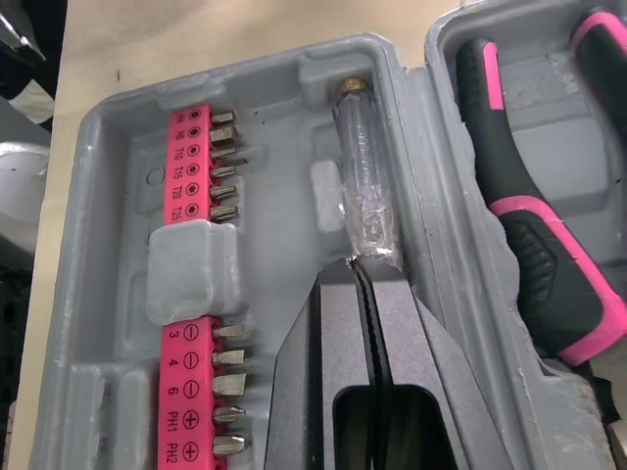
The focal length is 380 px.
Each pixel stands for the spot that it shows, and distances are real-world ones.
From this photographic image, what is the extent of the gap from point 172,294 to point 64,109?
0.13 meters

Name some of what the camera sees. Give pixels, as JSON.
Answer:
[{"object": "clear-handled screwdriver", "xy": [365, 192]}]

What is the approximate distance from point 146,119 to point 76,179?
35 millimetres

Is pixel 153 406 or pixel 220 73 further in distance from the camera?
pixel 220 73

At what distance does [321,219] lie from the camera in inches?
4.84

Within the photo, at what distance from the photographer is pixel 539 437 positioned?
0.09 m

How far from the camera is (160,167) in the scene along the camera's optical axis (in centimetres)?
15.1

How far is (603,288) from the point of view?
9.1 cm

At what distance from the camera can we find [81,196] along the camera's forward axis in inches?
5.24

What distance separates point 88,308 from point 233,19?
0.469ft

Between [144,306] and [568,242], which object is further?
[144,306]

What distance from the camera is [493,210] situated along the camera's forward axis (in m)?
0.11

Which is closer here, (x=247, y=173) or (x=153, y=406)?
(x=153, y=406)

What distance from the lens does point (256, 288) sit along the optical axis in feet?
0.40

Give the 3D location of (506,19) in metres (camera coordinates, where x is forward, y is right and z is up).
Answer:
(0.127, 0.064, 0.072)

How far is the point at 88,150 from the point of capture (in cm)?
14.1

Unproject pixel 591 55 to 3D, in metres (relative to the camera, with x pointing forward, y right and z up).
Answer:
(0.120, 0.087, 0.057)

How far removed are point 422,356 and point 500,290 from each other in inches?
1.95
